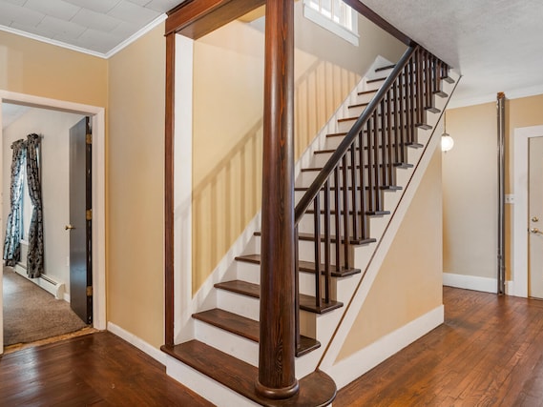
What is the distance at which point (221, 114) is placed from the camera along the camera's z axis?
9.23ft

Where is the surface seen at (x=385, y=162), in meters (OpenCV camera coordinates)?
(0.85, -0.31, 2.71)

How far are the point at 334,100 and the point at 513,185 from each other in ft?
8.80

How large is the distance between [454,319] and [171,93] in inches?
139

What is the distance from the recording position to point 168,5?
241 cm

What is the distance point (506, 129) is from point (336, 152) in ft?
12.1

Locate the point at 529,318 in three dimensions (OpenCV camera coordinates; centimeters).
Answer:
(268, 121, 380)

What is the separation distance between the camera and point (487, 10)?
2.48 meters

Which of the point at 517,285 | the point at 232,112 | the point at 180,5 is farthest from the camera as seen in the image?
the point at 517,285

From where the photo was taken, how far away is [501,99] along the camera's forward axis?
469cm

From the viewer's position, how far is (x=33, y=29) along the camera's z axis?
272cm

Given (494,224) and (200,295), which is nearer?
(200,295)

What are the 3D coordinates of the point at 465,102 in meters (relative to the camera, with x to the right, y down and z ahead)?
(2.70, -1.41, 5.05)

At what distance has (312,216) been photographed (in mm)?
2943

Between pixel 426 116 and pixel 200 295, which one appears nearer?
pixel 200 295

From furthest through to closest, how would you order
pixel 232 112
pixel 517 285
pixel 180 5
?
pixel 517 285 → pixel 232 112 → pixel 180 5

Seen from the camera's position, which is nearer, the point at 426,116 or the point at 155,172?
the point at 155,172

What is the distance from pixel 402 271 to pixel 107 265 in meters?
2.65

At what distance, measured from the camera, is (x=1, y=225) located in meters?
2.71

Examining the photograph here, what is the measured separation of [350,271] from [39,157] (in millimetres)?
4968

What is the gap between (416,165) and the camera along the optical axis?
3171 mm

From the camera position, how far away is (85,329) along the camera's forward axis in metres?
3.26

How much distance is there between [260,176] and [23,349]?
2.40m
